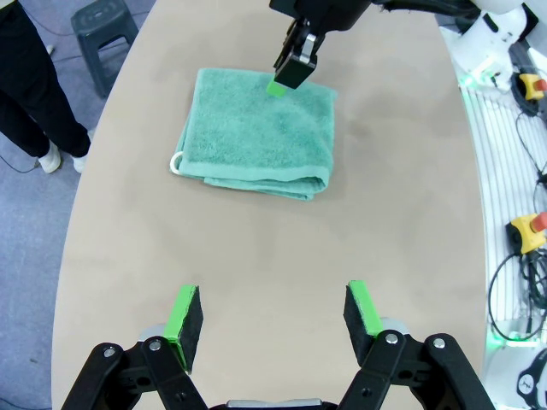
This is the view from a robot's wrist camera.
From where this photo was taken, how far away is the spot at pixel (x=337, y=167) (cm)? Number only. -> 40.7
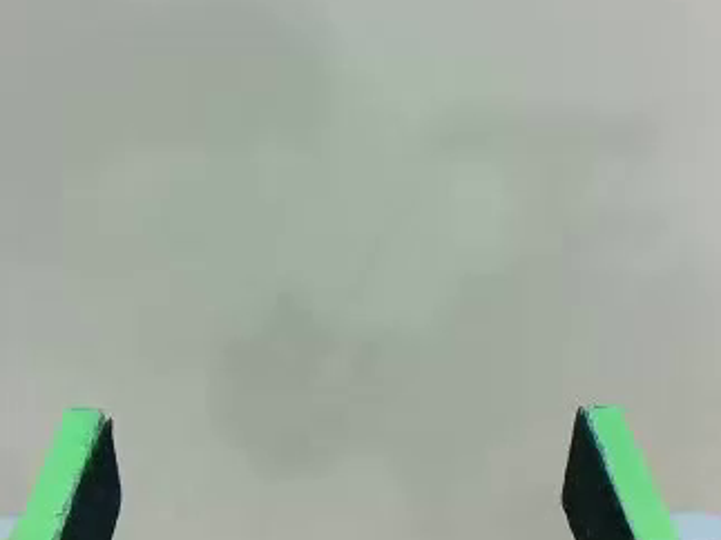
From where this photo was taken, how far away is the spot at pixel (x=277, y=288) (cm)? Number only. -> 26.1
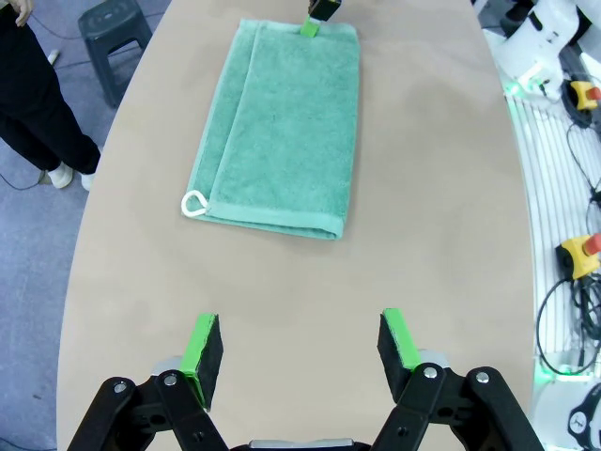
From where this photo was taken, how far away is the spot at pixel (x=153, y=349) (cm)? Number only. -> 32.9
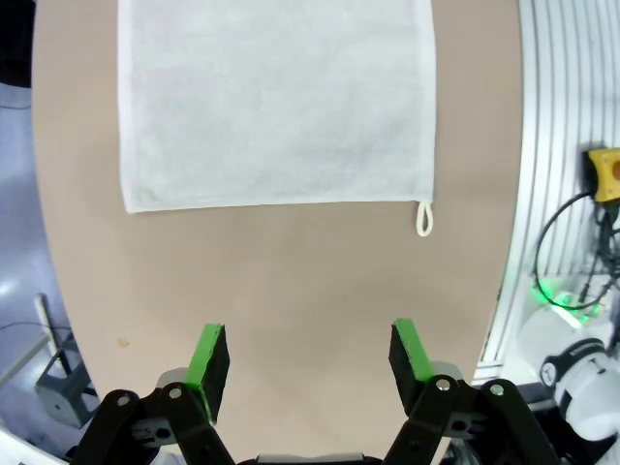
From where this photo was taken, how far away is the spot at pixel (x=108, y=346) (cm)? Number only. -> 45.3
